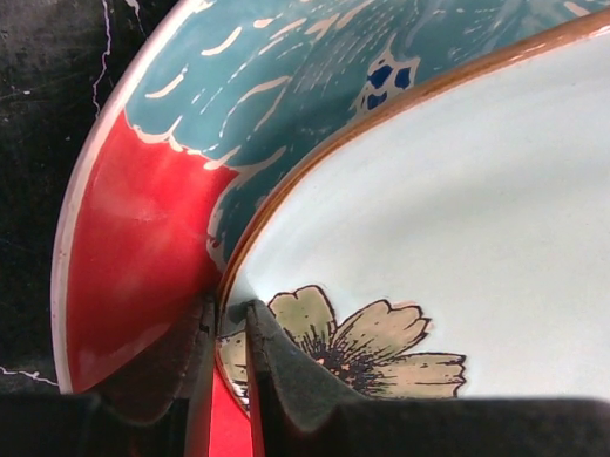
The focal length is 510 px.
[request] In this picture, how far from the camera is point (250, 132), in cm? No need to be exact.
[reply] 13
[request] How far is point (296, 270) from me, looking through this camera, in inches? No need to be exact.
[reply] 6
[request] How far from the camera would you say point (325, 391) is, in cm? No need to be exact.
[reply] 8
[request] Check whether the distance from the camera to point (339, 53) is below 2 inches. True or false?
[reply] false
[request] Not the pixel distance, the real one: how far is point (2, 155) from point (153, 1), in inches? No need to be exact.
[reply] 2
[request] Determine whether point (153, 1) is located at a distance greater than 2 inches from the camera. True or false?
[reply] true
